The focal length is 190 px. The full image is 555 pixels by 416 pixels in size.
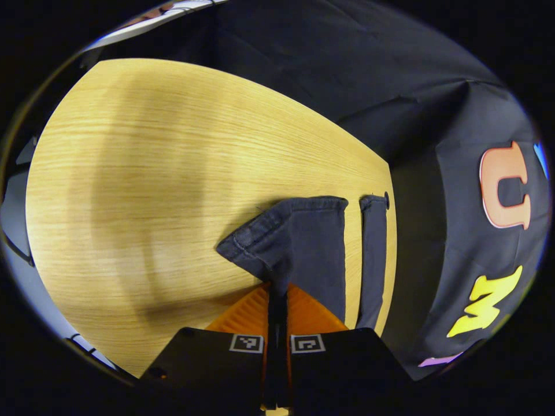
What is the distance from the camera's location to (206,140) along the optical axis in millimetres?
121

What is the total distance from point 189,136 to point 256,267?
12.3 centimetres

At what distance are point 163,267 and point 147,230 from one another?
27 mm

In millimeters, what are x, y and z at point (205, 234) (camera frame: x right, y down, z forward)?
(-48, 20, 116)

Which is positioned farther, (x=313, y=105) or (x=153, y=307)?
(x=313, y=105)

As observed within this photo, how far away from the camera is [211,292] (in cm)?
11.2

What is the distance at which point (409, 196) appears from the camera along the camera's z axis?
1.723ft

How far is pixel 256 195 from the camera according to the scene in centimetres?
15.0

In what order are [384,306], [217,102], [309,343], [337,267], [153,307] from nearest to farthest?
[309,343] < [153,307] < [217,102] < [337,267] < [384,306]

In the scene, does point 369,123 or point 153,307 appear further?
point 369,123

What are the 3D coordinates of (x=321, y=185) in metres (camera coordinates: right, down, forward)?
(0.054, -0.032, 0.221)

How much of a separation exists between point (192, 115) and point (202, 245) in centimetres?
10.7

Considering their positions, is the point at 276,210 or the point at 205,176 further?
the point at 276,210

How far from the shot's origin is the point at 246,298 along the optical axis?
0.112m

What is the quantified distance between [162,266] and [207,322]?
59mm

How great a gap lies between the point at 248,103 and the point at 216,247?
0.149 metres

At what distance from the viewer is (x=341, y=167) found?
0.271m

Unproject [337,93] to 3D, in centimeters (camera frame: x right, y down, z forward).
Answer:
(21.4, -47.5, 52.5)

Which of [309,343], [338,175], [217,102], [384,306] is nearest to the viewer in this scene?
[309,343]

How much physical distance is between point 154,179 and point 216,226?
5.5 cm

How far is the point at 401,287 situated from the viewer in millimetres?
535

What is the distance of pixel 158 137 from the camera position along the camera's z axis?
95mm

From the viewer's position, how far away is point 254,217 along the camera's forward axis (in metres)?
0.141
